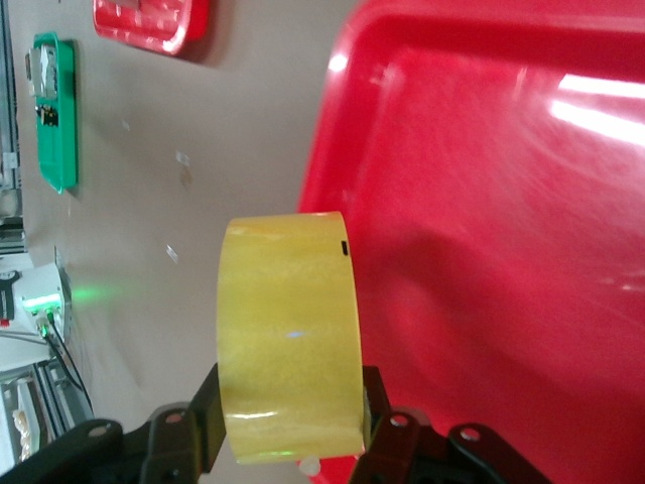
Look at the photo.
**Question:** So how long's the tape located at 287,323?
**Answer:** 0.091m

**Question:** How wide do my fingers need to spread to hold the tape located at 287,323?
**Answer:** 0.047m

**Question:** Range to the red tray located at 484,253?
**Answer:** 0.212m

